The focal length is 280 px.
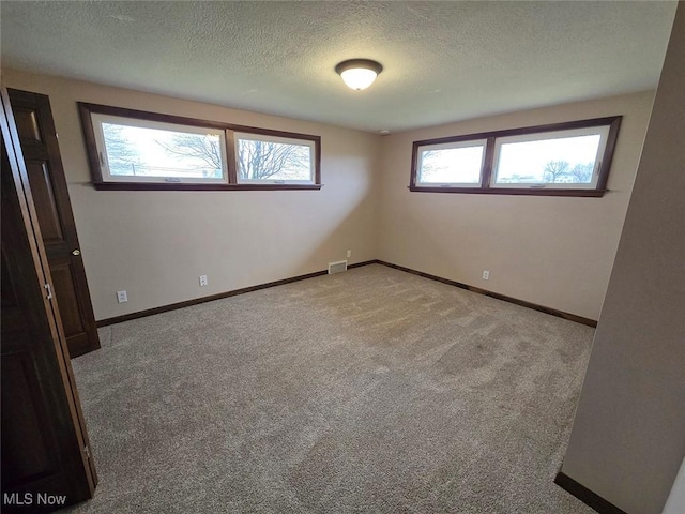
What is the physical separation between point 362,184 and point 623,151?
3.21m

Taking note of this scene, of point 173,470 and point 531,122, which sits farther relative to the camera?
point 531,122

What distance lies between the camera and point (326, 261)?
4.66 meters

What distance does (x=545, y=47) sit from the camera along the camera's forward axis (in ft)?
5.77

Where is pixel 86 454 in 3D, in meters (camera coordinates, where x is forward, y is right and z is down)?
(1.28, -1.18, 0.91)

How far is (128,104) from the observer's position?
2.66 metres

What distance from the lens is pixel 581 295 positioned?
304 cm

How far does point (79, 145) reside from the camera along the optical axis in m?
2.52

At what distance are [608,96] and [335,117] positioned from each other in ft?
9.33

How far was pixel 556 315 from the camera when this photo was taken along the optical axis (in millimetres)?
3232

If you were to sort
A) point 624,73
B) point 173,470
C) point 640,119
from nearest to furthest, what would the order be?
1. point 173,470
2. point 624,73
3. point 640,119

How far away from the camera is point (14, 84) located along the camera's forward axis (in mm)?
2215

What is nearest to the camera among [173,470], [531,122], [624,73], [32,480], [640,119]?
[32,480]

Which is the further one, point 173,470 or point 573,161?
point 573,161

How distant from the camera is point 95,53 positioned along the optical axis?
74.9 inches

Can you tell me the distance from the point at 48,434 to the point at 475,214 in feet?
14.0

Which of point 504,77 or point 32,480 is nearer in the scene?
point 32,480

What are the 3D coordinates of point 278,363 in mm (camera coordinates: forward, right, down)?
(2309, -531, 888)

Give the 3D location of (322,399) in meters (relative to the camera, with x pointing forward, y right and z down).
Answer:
(1.91, -0.14, 0.99)

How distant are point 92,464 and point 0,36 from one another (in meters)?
2.50

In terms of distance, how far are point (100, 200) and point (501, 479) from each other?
3.77 metres

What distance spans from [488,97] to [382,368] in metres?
2.79

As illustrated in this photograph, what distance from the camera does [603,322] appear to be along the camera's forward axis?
3.90 ft
